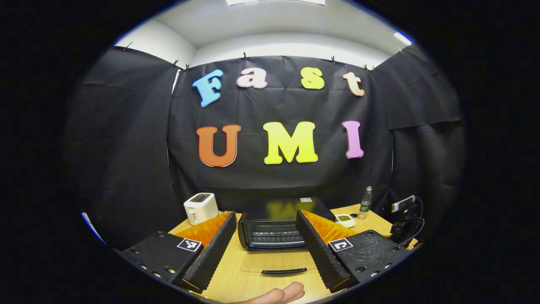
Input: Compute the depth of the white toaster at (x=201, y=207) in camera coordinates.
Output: about 51.6 cm
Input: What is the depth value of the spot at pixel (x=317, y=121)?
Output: about 80.6 cm
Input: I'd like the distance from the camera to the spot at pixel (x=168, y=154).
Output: about 77.9 cm
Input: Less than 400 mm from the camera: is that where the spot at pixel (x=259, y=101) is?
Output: no
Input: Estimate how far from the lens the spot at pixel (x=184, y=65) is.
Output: about 79.9 cm
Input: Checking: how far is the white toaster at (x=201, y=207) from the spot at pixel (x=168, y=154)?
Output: about 55.9 cm
